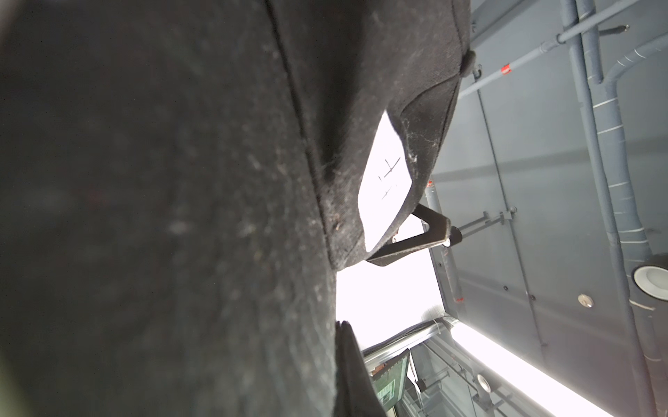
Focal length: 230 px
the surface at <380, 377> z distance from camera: 66 cm.
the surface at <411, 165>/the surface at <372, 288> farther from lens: The surface at <372, 288>.
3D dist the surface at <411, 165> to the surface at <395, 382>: 84 cm.
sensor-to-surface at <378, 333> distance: 80 cm.
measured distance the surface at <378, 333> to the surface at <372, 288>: 15 cm.
